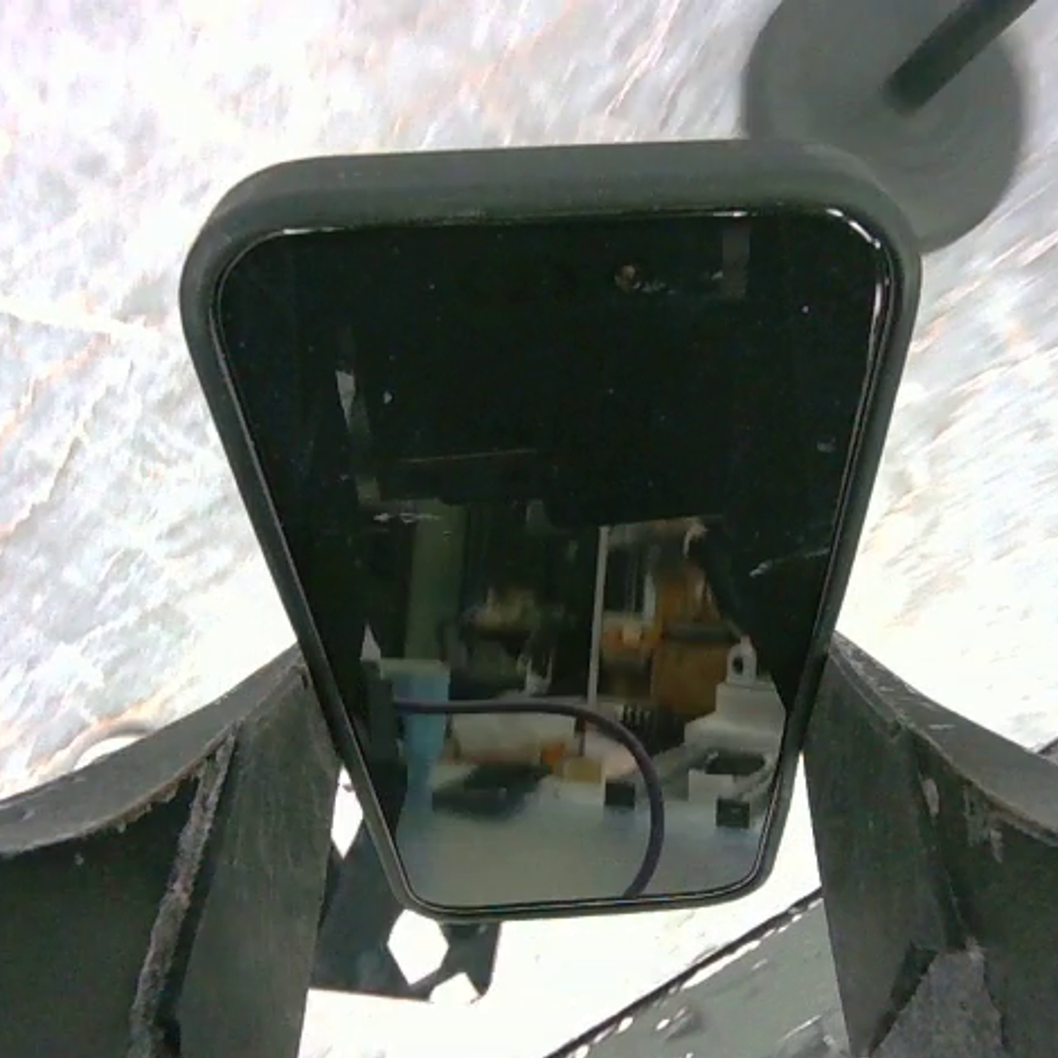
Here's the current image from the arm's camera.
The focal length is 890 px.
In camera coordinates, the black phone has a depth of 4 inches.
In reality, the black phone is 3 inches wide.
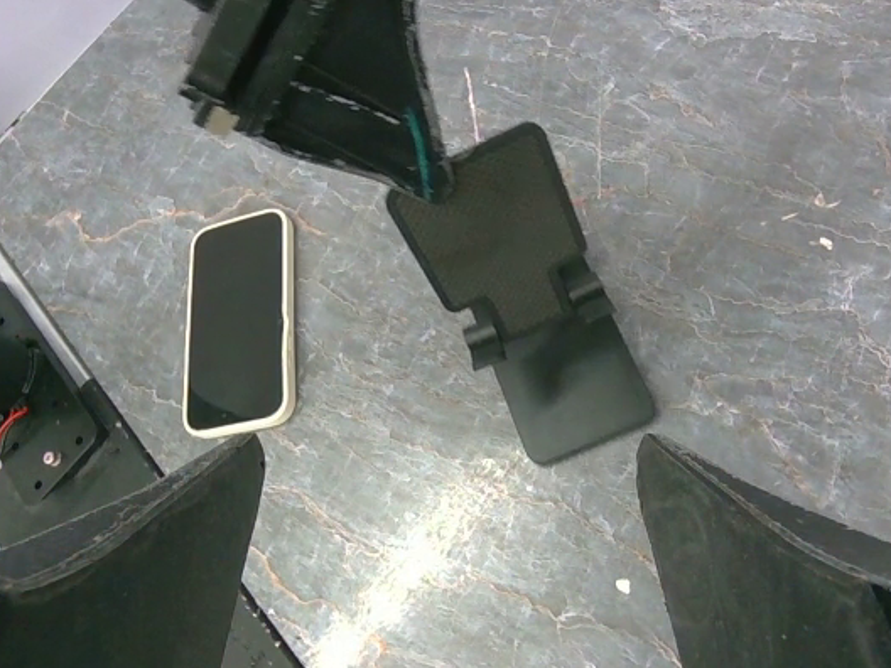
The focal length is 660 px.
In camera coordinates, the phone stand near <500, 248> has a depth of 11 inches.
